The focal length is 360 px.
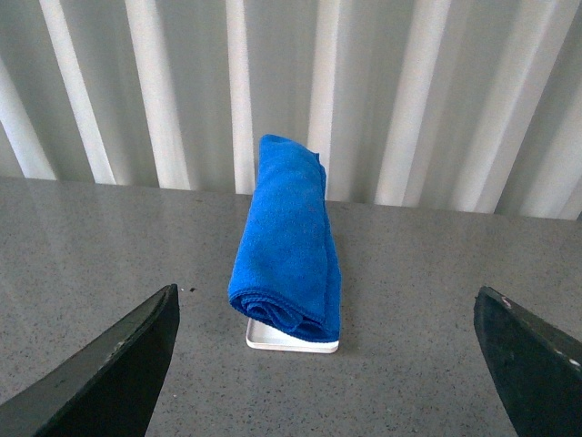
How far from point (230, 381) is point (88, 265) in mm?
302

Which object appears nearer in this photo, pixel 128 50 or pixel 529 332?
pixel 529 332

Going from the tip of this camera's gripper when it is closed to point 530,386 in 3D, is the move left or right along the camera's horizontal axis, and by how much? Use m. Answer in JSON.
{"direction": "right", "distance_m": 0.044}

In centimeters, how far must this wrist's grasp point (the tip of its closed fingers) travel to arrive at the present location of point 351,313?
38.6

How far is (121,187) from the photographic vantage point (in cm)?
75.5

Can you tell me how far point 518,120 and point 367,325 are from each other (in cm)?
45.0

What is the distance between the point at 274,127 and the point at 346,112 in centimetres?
13.4

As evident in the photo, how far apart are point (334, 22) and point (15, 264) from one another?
1.952 ft

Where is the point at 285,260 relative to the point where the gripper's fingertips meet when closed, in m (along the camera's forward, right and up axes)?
(0.224, -0.014, -0.012)

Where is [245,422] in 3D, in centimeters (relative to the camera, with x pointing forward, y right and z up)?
(34.4, -4.3, -19.0)

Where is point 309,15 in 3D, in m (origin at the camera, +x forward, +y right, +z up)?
(0.569, 0.029, 0.328)

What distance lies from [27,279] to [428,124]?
67.5 centimetres

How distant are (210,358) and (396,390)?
20.4cm

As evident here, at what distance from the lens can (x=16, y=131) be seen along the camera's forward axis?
706 mm

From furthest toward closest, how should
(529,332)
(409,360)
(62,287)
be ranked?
(62,287) → (409,360) → (529,332)

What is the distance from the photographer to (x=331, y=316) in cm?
32.1

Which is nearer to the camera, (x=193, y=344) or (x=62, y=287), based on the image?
(x=193, y=344)

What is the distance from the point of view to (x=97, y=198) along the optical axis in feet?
2.315

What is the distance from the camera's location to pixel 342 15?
53.3cm

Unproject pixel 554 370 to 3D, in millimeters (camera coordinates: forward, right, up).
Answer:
(73, 54, -30)

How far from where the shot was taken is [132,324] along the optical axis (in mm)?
80

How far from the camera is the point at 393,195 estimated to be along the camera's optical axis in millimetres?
717

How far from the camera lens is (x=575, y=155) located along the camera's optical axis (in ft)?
2.081

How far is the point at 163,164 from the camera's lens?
0.722 meters

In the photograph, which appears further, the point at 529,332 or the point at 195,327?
the point at 195,327

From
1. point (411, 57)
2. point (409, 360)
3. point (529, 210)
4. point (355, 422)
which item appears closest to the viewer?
point (355, 422)

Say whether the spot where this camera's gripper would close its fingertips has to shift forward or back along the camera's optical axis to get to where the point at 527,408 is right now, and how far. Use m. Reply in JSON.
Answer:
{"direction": "back", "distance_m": 0.021}
